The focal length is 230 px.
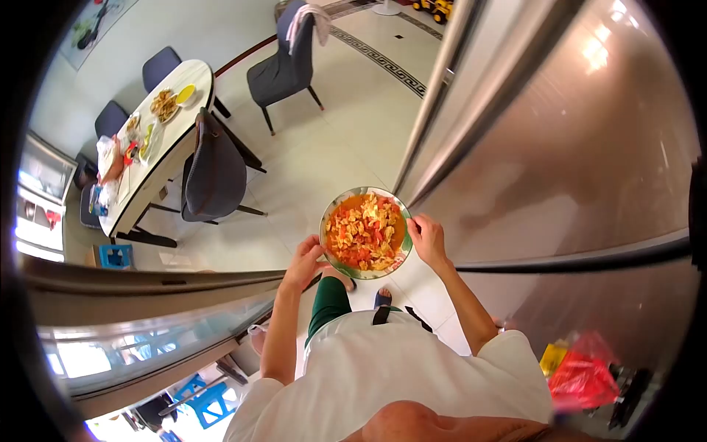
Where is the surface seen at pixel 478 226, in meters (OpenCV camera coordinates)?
(0.877, 0.090, 1.561)

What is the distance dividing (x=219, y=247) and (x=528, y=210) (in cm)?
228.6

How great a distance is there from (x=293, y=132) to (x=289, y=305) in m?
1.598

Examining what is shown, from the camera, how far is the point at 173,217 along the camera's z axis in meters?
1.479

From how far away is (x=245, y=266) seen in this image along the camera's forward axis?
1696mm

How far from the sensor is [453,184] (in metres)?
1.679

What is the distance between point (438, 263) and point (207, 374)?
1.697 meters

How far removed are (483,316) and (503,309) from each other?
148.0cm

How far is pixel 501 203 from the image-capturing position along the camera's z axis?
125.1cm

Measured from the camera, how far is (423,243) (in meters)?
0.450

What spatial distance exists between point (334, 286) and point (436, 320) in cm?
100.6

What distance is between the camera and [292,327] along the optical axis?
0.409 metres

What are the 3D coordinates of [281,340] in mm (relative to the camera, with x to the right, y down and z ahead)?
(-161, 251, 379)

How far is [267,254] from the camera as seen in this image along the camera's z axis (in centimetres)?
169.5

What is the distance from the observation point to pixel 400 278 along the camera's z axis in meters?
1.531

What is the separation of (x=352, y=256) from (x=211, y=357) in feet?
5.231

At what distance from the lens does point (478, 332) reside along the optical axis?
38.6cm

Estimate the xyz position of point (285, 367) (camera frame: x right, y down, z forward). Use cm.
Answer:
(-15.6, 30.9, 36.1)
